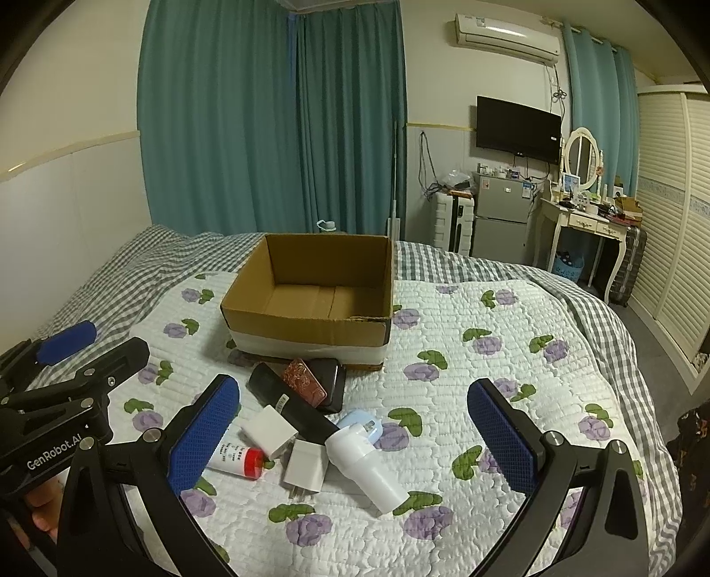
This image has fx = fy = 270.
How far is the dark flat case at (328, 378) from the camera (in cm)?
35.1
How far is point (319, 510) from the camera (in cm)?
21.2
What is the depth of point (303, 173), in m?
2.222
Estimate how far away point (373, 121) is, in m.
1.930
